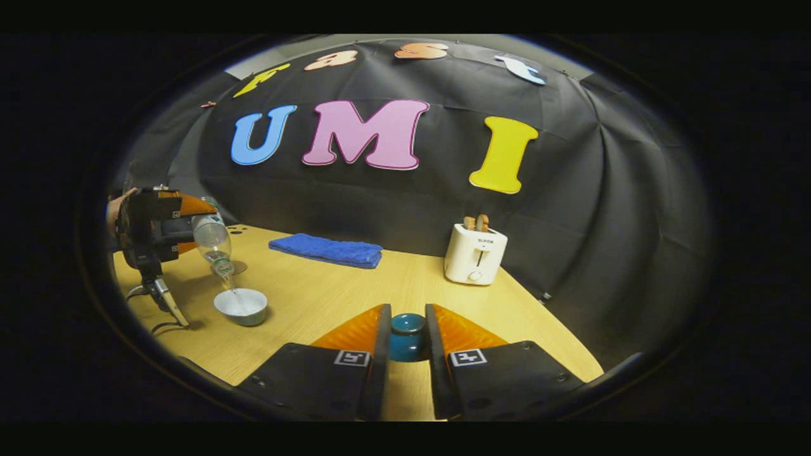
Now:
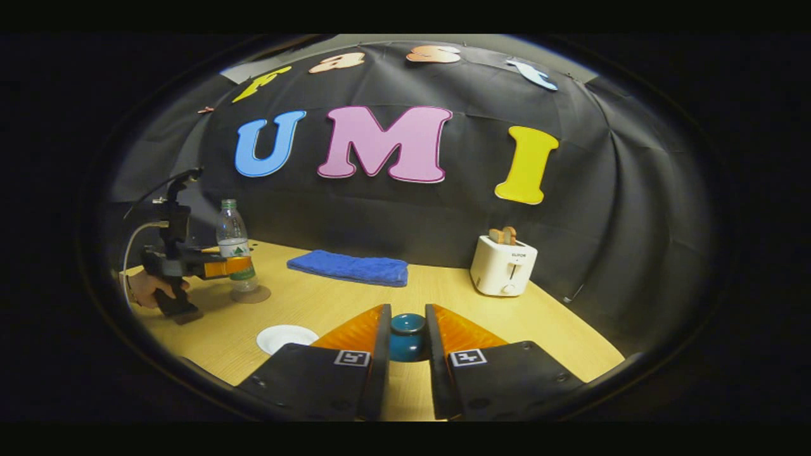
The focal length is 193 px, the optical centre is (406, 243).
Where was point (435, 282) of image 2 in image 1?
[405, 267]
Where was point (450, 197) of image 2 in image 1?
[425, 184]
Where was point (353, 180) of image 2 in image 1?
[333, 167]
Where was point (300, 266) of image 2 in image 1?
[279, 246]
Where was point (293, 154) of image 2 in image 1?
[282, 144]
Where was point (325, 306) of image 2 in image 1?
[293, 280]
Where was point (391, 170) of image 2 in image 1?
[368, 157]
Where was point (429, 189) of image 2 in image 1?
[404, 176]
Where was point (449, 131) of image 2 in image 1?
[425, 122]
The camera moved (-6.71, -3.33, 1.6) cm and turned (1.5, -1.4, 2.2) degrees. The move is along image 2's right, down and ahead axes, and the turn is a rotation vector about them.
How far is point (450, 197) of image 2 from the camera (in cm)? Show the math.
Same point in image 1: (425, 184)
Lens distortion: too large to triangulate
Depth by eye ≈ 51.3 cm
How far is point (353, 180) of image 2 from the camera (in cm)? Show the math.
Same point in image 1: (333, 167)
Lens distortion: too large to triangulate
Depth by eye ≈ 50.4 cm
